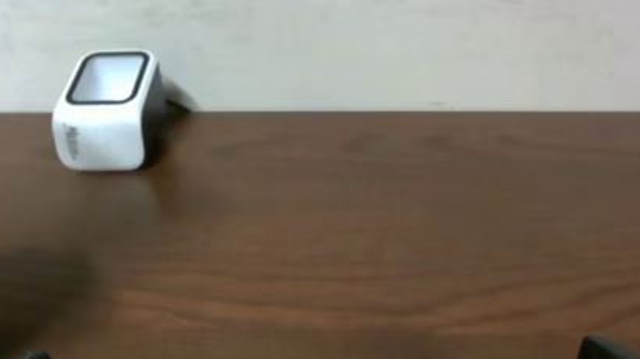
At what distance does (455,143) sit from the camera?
0.535 meters

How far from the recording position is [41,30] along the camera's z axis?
1.908 ft

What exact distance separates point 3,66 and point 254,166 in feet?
1.170

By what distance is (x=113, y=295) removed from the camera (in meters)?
0.348

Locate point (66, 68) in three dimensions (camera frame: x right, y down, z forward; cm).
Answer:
(-30.2, -13.2, 60.2)

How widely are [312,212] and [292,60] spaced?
0.223 m

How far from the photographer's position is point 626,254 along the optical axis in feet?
1.239

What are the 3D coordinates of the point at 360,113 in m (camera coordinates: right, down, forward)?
(0.047, -0.077, 0.609)

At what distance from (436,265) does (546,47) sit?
0.322 meters

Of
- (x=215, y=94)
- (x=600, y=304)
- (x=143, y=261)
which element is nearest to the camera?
(x=600, y=304)

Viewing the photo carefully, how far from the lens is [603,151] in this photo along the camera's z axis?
20.30 inches

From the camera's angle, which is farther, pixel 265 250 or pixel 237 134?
pixel 237 134

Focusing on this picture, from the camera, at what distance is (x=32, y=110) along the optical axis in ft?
2.077

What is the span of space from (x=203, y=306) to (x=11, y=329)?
12.4cm

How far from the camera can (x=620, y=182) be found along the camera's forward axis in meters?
0.465

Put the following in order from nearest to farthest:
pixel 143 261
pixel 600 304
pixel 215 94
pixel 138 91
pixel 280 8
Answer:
pixel 600 304 < pixel 143 261 < pixel 138 91 < pixel 280 8 < pixel 215 94

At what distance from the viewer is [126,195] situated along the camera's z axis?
461 millimetres

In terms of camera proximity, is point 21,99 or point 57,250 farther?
point 21,99

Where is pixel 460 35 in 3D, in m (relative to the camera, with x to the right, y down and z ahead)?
(0.150, -0.155, 0.559)

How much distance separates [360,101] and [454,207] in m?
0.215

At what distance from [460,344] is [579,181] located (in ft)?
0.795

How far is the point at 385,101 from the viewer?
60.1 cm

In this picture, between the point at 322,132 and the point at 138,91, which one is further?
the point at 322,132
